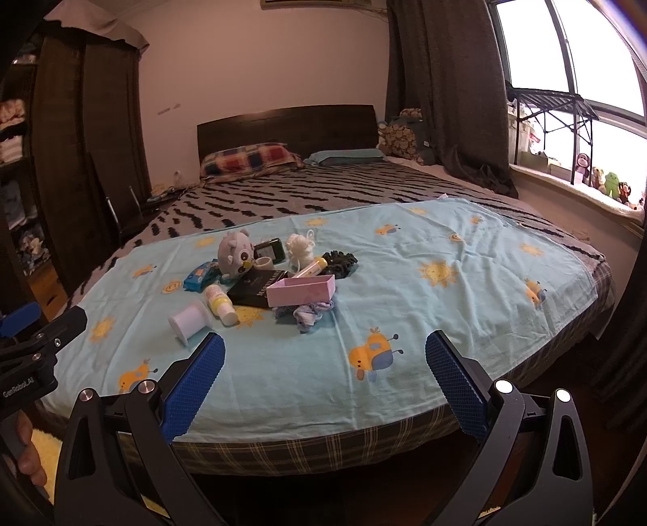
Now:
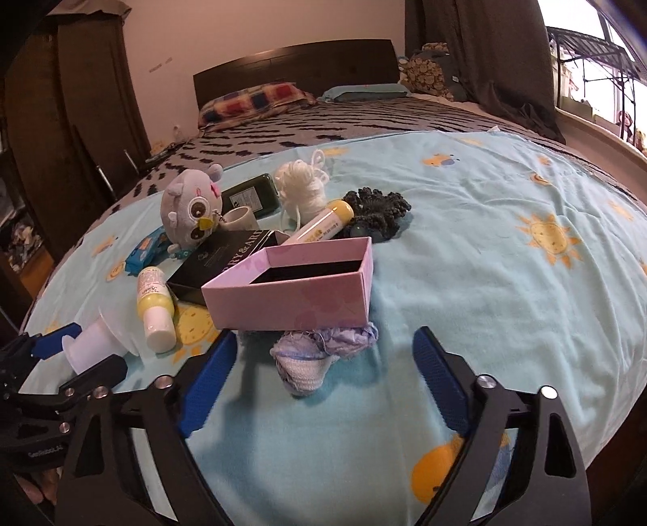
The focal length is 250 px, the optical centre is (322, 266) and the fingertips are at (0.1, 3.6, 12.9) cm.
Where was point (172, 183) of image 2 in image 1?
[229, 238]
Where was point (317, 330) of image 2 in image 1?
[312, 303]
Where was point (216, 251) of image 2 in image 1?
[255, 279]
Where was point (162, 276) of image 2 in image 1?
[223, 290]
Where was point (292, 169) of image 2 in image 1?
[297, 240]
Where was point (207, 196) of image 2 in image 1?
[249, 249]
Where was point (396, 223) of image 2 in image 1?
[348, 269]
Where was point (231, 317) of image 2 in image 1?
[277, 300]
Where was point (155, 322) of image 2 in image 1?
[227, 309]
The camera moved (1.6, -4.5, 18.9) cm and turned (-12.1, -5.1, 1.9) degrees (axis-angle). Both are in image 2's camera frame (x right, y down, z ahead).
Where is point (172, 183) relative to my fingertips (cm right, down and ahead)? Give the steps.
Same point in image 1: (229, 238)
Lens distortion: too large to triangulate
Depth by eye ≈ 19.4 cm
Right of the camera ≈ -14.0 cm
Down from the camera ≈ -7.8 cm
Offset = (right, down, depth) - fingertips = (-14.0, -7.8, 19.4) - (0.1, 3.6, 12.9) = (-14.1, -11.4, 6.5) cm
Between the fingers? no
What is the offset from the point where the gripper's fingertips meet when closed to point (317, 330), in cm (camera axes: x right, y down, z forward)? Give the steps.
Same point in image 1: (312, 303)
Lens distortion: small
Corrected for the turn = (312, 303) rotated by (12.1, 5.1, -1.9) degrees = (335, 250)
Parallax in y = 250 - 330 = -80 px
Pixels from centre = 250 - 266 = -16 px
Depth = (focal length × move down - pixels from centre × move ahead) / parallax = (250 × (-4.5) - (-16) × 18.9) / (-80) = (-1125 - (-302.4)) / (-80) = -822.6 / (-80) = 10.3 cm
Right of the camera = (x - centre x) × depth / focal length = (317 - 322) × 10.3 / 250 = -0.2 cm
Down from the camera = (y - centre y) × depth / focal length = (330 - 266) × 10.3 / 250 = 2.6 cm
Offset = (right, down, depth) - fingertips = (-0.2, 2.6, 10.3) - (0.1, 3.6, 12.9) = (-0.3, -1.0, -2.6) cm
Between the fingers? maybe
